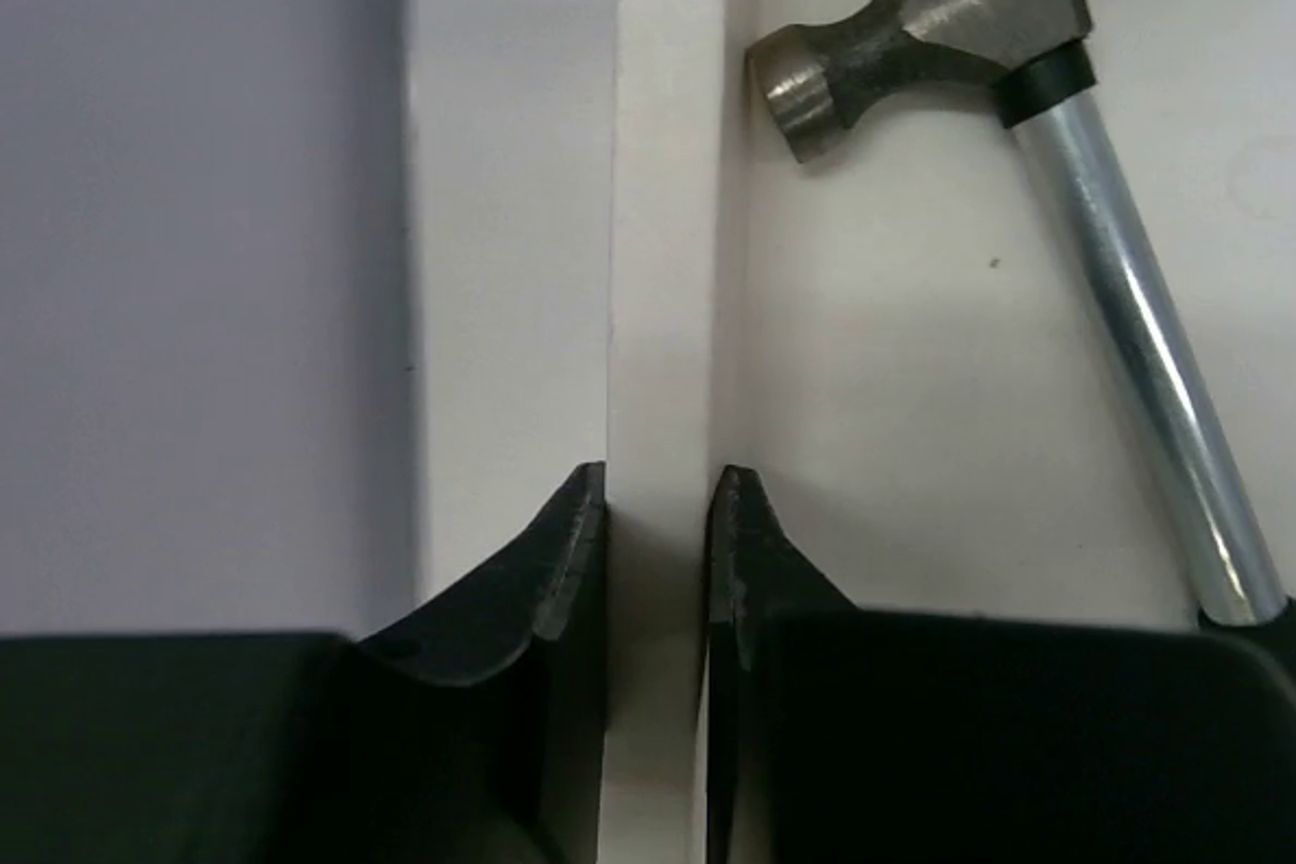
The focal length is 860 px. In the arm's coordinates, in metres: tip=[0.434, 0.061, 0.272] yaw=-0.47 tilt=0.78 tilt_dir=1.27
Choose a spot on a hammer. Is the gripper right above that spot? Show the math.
Hammer: at (982, 3)
Going straight down, the gripper lands at: (659, 481)
Offset right in the picture ≈ 0.050 m
Offset up in the picture ≈ 0.075 m
Picture right, in the arm's axes = (cos(yaw), sin(yaw)) = (cos(-0.47), sin(-0.47)) = (0.892, -0.453)
Picture up, in the arm's axes = (-sin(yaw), cos(yaw)) = (0.453, 0.892)
Move = offset right × picture right + offset up × picture up = 0.050 × (0.892, -0.453) + 0.075 × (0.453, 0.892) = (0.079, 0.044) m
New position = tip + move = (0.434, 0.061) + (0.079, 0.044) = (0.513, 0.105) m
Distance to move = √(0.079² + 0.044²) = 0.090 m
Lined up (within 0.02 m)? 0.090 ≥ 0.02, so no
